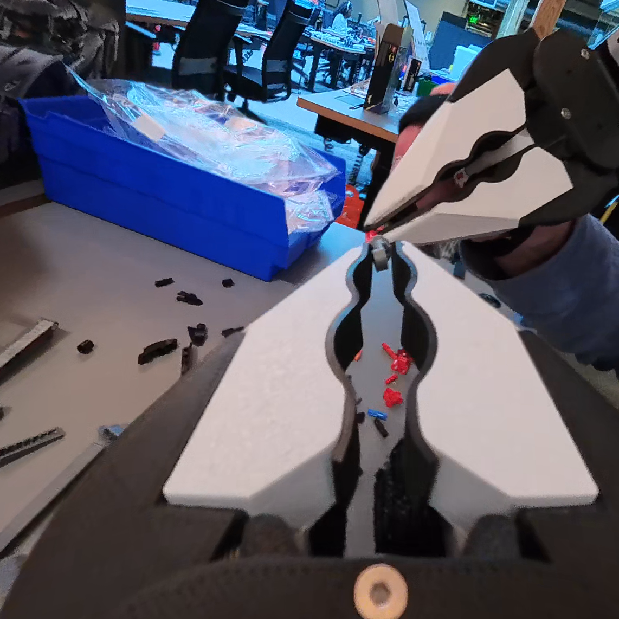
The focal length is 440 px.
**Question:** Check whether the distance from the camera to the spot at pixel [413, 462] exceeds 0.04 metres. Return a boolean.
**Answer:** True

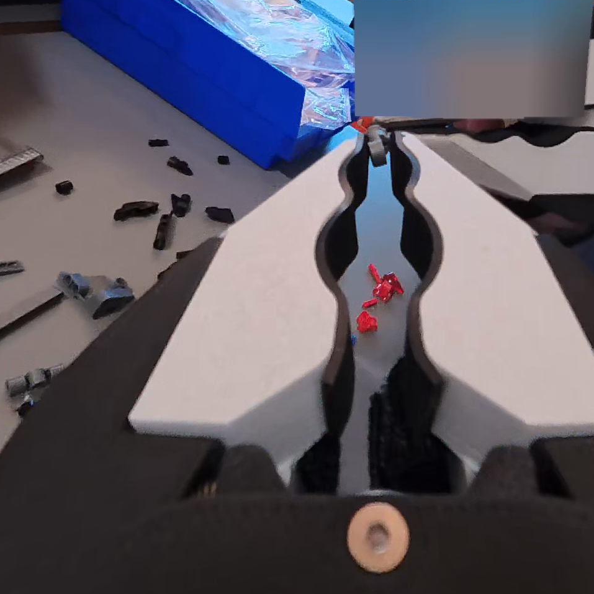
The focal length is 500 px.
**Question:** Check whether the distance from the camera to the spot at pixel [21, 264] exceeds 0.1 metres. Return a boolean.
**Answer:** True

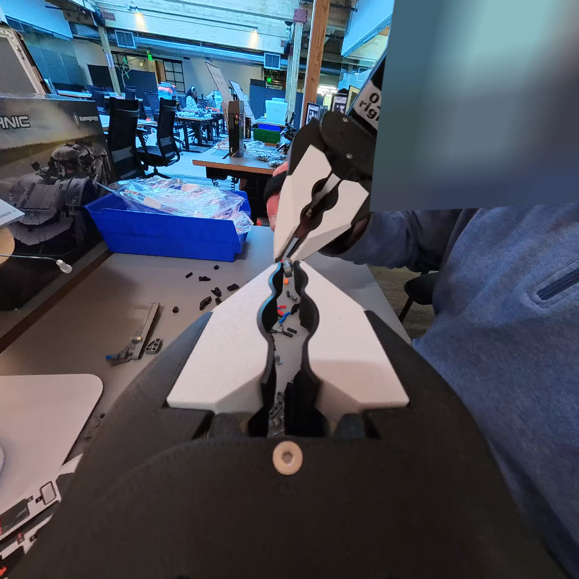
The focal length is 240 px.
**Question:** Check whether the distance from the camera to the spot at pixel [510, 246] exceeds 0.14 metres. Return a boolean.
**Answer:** True

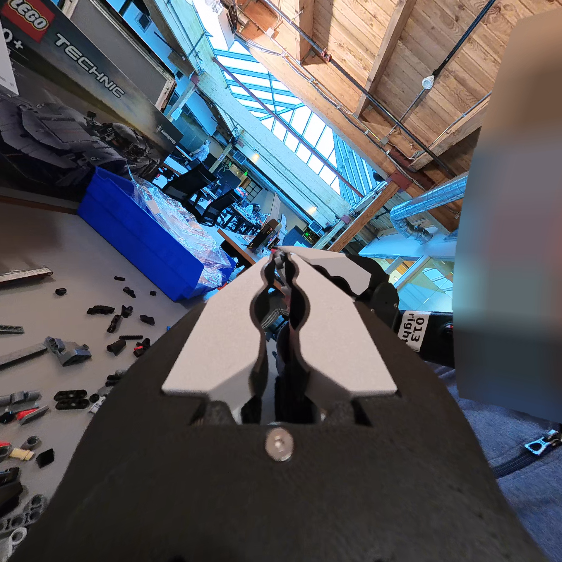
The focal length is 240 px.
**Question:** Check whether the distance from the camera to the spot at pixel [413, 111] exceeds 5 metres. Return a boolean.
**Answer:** False

